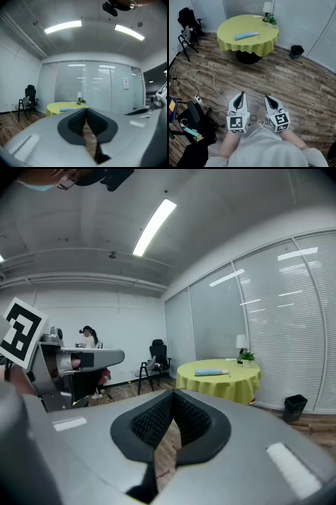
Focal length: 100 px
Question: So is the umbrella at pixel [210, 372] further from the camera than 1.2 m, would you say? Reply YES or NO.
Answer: NO

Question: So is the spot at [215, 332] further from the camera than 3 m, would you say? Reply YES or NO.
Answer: NO

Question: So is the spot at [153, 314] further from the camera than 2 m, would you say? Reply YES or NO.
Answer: YES

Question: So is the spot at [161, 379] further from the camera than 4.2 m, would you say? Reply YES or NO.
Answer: NO

